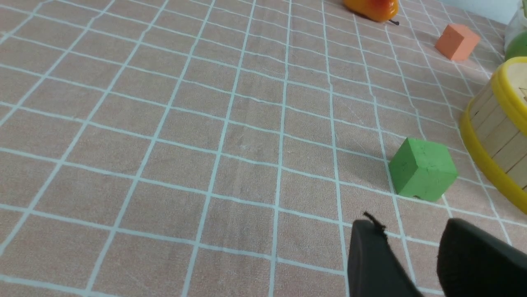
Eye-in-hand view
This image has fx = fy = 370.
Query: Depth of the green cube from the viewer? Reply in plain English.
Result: I'd say 0.266 m.
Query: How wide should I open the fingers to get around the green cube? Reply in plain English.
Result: Roughly 0.050 m.
